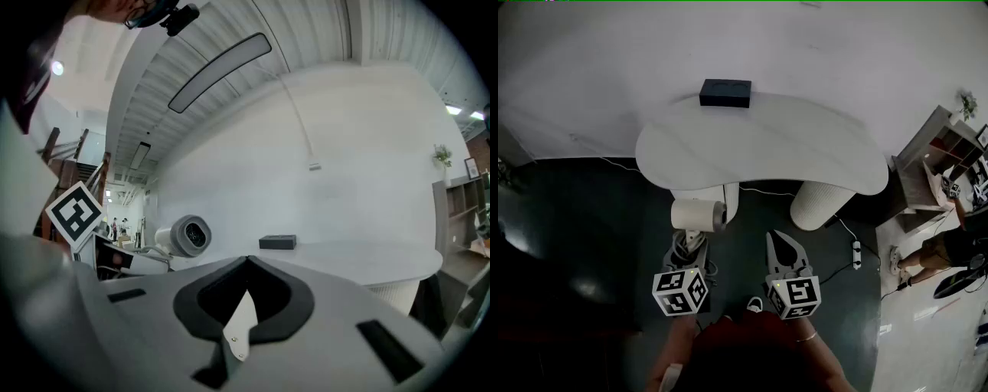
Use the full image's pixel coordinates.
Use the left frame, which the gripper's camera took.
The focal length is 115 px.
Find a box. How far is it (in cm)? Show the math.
Position in the image: (276, 242)
Edges: (258, 242), (296, 242)
Size in pixels = 296 - 258 = 38 px
Real size ≈ 26.0 cm
Distance = focal length * real size / size in pixels = 115 * 26.0 / 38 = 78.7 cm
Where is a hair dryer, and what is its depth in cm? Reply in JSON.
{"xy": [184, 236], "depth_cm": 15.9}
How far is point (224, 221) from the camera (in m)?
1.177
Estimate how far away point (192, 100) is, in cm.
99.1
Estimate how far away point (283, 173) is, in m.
0.910
